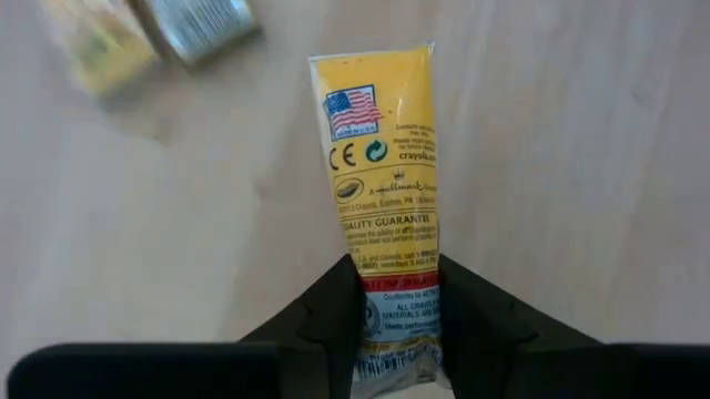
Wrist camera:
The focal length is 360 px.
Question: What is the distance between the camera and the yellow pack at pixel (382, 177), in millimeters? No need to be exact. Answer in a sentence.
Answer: The image puts the yellow pack at pixel (382, 177) at a depth of 87 mm.

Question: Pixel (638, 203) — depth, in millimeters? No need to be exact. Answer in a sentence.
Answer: As far as I can tell, pixel (638, 203) is 126 mm from the camera.

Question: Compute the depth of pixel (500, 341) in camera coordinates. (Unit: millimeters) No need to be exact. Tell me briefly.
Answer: Pixel (500, 341) has a depth from the camera of 61 mm.

